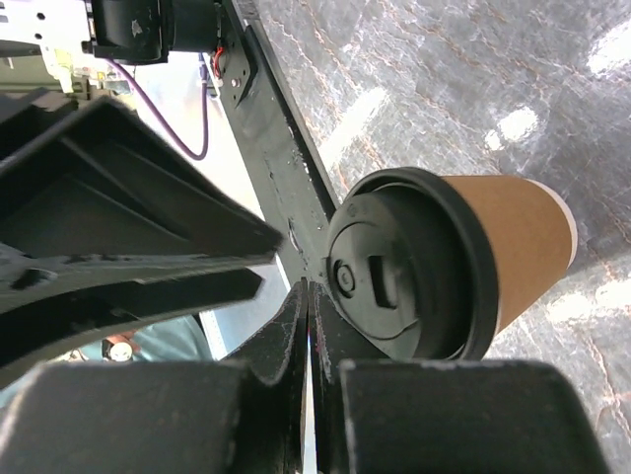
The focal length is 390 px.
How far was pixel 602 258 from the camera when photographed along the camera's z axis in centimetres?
17.9

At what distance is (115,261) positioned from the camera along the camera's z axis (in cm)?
11.5

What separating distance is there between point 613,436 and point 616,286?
7.9 centimetres

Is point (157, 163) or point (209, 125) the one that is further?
point (209, 125)

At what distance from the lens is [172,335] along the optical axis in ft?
3.282

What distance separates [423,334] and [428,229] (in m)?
0.035

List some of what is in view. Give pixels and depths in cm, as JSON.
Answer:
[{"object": "small brown paper cup", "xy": [513, 247], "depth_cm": 13.4}]

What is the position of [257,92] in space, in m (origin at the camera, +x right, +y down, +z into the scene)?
(-0.062, -0.160, 0.424)

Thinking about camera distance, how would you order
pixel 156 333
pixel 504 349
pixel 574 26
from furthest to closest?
1. pixel 156 333
2. pixel 504 349
3. pixel 574 26

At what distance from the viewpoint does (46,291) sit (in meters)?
0.109

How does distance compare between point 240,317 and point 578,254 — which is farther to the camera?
point 240,317

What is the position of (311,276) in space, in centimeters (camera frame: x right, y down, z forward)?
(-0.3, 4.1, 40.6)

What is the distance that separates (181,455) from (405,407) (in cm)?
1.8

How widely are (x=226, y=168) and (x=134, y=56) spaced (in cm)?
18.4

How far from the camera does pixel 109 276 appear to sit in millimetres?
117

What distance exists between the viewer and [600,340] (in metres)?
0.187

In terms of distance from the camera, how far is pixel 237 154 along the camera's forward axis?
50.1cm

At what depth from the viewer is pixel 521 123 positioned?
0.198 metres
